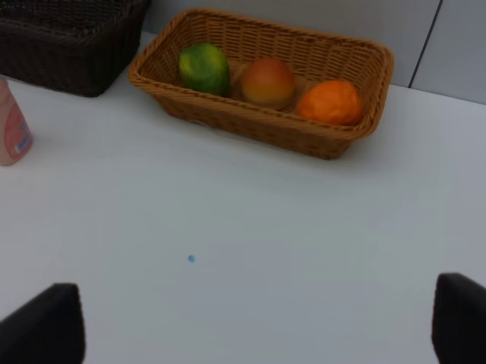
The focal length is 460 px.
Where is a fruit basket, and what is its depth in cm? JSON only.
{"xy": [317, 56], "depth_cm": 59.2}
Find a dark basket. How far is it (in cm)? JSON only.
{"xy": [66, 45], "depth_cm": 50.7}
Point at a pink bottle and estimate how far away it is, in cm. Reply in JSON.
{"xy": [16, 136], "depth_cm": 49.0}
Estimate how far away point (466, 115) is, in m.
0.603
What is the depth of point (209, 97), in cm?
50.7
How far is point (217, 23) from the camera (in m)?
0.606
